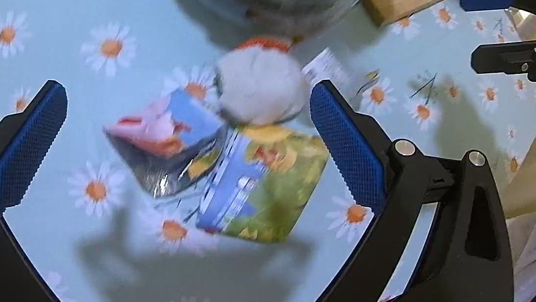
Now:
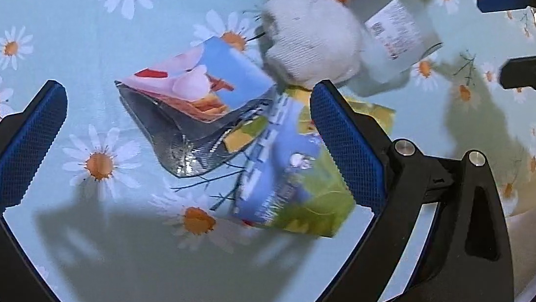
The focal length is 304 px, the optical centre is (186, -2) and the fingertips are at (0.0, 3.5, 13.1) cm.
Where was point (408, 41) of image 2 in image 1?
[339, 82]
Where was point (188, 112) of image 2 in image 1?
[156, 149]
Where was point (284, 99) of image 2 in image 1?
[235, 134]
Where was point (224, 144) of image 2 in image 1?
[188, 172]
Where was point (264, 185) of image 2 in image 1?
[217, 202]
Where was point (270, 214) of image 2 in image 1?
[224, 224]
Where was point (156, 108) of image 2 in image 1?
[134, 146]
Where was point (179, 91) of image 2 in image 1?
[150, 133]
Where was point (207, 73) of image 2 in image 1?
[172, 117]
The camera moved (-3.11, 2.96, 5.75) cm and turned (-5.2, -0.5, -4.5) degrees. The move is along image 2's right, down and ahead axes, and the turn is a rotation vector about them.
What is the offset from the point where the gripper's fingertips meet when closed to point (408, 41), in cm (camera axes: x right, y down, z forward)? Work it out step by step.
Same point in image 1: (339, 82)
Lens distortion: too large to triangulate
Depth by eye: about 16.8 cm
Right of the camera: about 15.4 cm
Down from the camera: about 2.9 cm
From the fingertips = (right, down, depth) - fingertips = (15.4, 2.9, 16.8) - (0.0, 3.5, 13.1) = (15.4, -0.6, 3.7) cm
Would closing now pinch that exact spot? no
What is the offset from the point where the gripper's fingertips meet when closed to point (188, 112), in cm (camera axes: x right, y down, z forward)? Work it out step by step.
Same point in image 1: (156, 149)
Lens distortion: too large to triangulate
Depth by eye: about 15.7 cm
Right of the camera: about 0.1 cm
Down from the camera: about 6.2 cm
From the fingertips = (right, down, depth) - fingertips = (0.1, 6.2, 15.7) - (0.0, 3.5, 13.1) = (0.1, 2.7, 2.6) cm
Would closing now pinch that exact spot? no
